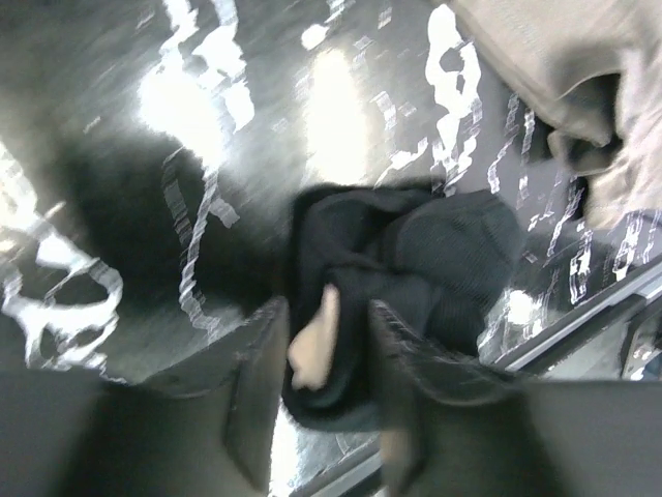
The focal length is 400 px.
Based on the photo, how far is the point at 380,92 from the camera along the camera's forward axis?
0.15 metres

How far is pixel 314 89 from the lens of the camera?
133mm

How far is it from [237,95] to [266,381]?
0.273 feet

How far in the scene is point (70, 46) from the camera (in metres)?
0.10

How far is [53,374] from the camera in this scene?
1.33 inches

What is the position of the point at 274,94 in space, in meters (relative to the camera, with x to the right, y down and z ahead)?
(-0.018, -0.050, 0.127)

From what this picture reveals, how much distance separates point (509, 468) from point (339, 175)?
12.0 cm

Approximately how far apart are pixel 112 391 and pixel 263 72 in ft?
0.36

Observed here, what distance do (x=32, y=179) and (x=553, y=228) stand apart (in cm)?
25.1

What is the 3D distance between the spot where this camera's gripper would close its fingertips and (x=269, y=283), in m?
0.02

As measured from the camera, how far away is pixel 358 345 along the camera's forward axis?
5.54 inches

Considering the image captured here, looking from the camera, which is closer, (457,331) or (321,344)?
(321,344)

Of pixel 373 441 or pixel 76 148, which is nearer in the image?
pixel 76 148

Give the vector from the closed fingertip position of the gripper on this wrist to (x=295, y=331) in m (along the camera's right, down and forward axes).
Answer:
(-0.012, 0.011, 0.007)

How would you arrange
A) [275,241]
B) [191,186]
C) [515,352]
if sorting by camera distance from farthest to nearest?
[515,352] → [275,241] → [191,186]

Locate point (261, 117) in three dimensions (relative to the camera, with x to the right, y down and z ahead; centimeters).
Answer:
(-2.3, -4.3, 12.7)

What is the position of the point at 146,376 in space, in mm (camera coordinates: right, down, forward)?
(-64, 43, 138)

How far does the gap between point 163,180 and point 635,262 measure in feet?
1.18

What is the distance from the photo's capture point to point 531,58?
0.17 meters

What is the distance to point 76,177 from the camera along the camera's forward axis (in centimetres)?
10.7

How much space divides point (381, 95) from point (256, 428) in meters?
0.12

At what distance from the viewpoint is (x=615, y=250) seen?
0.970ft

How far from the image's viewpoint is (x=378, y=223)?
165 millimetres

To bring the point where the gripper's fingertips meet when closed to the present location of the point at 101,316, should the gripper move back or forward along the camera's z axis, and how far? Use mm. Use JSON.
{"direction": "back", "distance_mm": 26}

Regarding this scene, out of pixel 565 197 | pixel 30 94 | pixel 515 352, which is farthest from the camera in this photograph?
pixel 515 352

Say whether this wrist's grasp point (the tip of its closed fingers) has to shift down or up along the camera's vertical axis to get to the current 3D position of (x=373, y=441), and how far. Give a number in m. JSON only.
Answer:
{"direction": "down", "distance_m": 0.084}

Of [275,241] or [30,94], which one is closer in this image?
[30,94]
